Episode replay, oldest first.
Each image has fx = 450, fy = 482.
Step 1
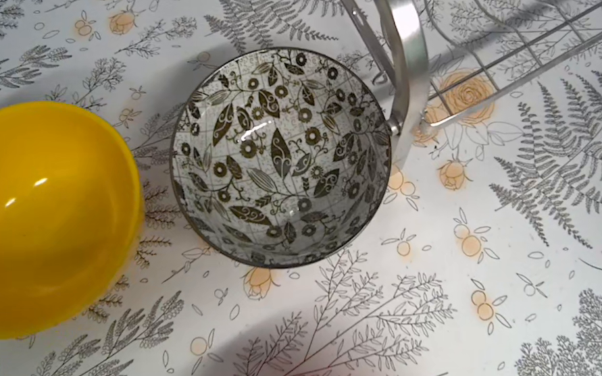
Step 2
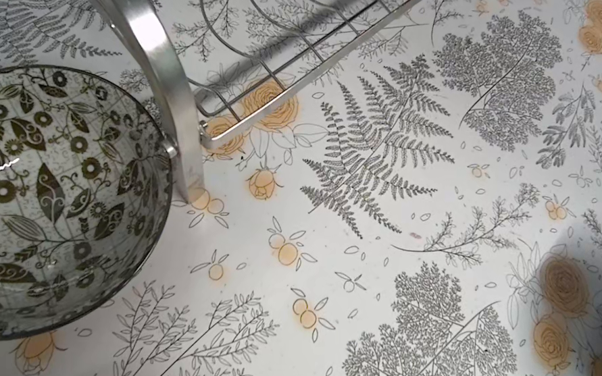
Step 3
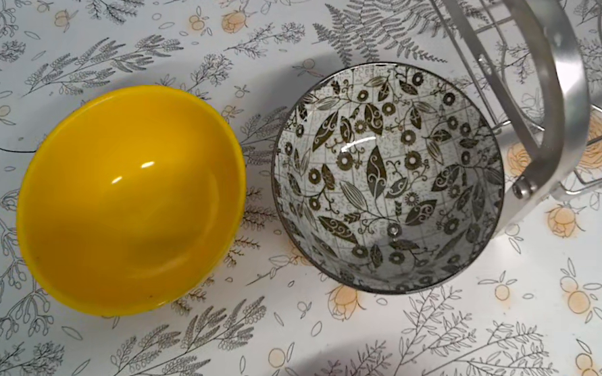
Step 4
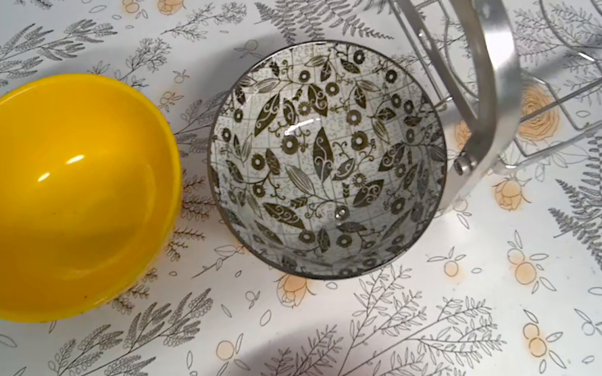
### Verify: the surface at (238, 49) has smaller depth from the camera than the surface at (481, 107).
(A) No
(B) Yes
A

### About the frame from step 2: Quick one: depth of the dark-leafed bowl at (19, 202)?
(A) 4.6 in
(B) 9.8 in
B

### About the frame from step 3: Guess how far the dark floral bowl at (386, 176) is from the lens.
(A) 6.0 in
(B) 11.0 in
B

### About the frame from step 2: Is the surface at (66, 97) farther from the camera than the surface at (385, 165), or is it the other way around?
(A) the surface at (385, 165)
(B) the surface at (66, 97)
A

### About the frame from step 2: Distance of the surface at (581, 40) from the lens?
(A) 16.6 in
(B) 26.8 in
A

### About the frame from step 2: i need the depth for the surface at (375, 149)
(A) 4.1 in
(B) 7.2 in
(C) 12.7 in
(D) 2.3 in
C

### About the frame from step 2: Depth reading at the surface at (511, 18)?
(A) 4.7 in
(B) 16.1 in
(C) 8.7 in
B

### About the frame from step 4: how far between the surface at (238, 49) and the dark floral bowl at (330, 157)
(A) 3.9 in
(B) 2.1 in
A

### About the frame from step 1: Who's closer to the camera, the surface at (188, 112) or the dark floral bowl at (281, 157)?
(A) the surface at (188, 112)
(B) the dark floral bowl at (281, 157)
A

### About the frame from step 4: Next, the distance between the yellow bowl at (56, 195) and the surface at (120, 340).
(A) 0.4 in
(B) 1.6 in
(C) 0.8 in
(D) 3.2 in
D

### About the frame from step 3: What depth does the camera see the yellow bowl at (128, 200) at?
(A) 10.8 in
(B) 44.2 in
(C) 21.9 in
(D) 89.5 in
A

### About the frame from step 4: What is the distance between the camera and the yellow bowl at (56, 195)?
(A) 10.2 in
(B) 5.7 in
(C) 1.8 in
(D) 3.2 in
A

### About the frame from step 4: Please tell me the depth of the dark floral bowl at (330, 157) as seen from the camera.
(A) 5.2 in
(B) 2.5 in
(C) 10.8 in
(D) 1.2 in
C

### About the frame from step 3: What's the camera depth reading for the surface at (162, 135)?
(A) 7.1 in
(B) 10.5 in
B

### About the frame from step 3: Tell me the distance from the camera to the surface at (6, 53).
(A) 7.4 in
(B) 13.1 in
B

